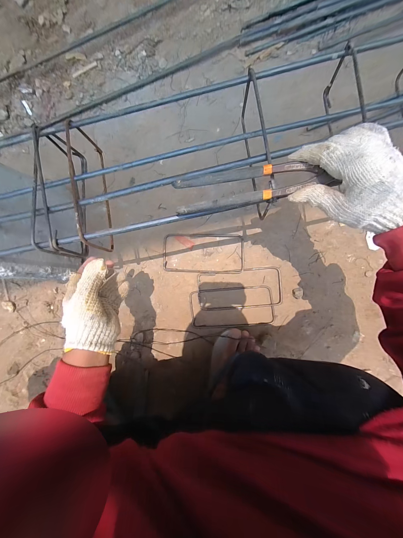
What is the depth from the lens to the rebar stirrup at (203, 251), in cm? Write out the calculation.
Edge pixels: (163, 253), (244, 253)
Actual size parallel to the image plane: about 20.0 cm
Size in pixels = 244 - 163 = 81 px
Focal length: about 210 px
Distance from the camera = focal length * actual size / size in pixels = 210 * 20.0 / 81 = 51.9 cm
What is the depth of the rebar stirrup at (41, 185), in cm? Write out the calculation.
Edge pixels: (31, 128), (85, 258)
Actual size parallel to the image plane: about 23.7 cm
Size in pixels = sqrt((85 - 31)^2 + (258 - 128)^2) = 141 px
Distance from the camera = focal length * actual size / size in pixels = 210 * 23.7 / 141 = 35.3 cm
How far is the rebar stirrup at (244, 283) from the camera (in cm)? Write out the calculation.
Edge pixels: (197, 292), (281, 285)
Actual size parallel to the image plane: about 20.5 cm
Size in pixels = sqrt((281 - 197)^2 + (292 - 285)^2) = 84 px
Distance from the camera = focal length * actual size / size in pixels = 210 * 20.5 / 84 = 51.2 cm
